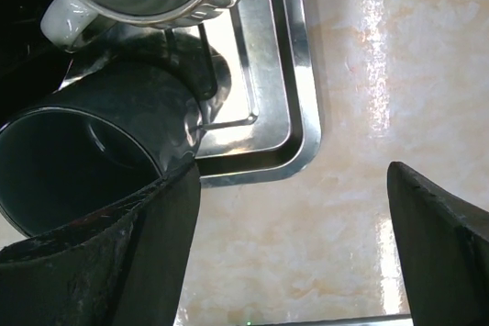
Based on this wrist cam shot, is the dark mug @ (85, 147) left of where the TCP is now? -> Yes.
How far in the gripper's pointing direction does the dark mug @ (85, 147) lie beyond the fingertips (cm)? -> Estimated 7.3 centimetres.
